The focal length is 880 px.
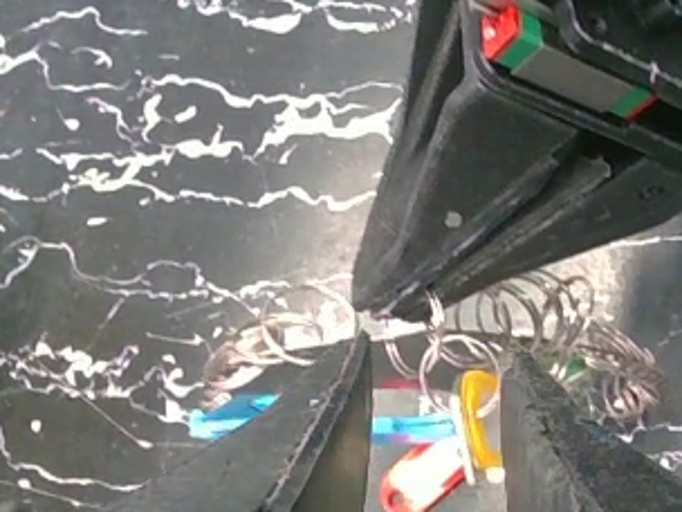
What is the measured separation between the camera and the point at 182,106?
44.9 centimetres

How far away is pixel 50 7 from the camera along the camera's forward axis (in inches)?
19.74

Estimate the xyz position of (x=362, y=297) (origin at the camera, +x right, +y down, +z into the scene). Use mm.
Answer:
(5, 9, 196)

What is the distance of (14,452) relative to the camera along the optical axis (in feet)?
1.419

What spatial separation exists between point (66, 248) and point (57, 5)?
143 millimetres

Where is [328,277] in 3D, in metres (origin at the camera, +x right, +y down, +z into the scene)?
(-0.004, 0.010, 0.395)

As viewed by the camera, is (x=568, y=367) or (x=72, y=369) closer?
(x=568, y=367)

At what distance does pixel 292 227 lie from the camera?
1.339 ft

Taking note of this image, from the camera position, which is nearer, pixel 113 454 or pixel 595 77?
pixel 595 77

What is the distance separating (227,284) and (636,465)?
33.3cm

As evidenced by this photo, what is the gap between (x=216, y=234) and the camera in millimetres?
422

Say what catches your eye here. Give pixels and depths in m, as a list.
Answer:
- tabletop (75, 43): 0.487 m

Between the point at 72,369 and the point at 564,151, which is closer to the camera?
the point at 564,151

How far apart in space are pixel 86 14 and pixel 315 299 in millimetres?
217

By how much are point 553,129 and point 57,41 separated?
0.408m

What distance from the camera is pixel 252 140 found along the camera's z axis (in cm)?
42.9

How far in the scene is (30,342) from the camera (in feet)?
1.462

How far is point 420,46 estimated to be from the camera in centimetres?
18.7
